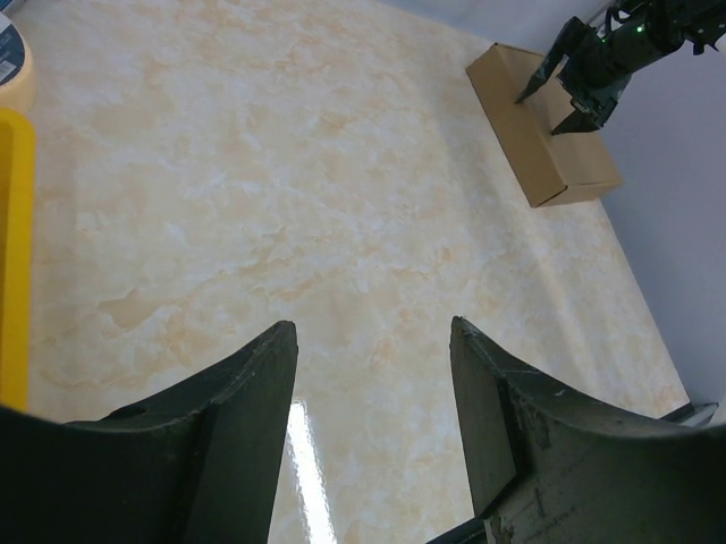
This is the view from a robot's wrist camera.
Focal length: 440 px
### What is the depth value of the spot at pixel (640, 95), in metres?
about 0.799m

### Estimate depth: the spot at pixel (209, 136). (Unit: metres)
about 0.435m

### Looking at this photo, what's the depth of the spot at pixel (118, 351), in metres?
about 0.326m

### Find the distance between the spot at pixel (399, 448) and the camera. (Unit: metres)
about 0.414m

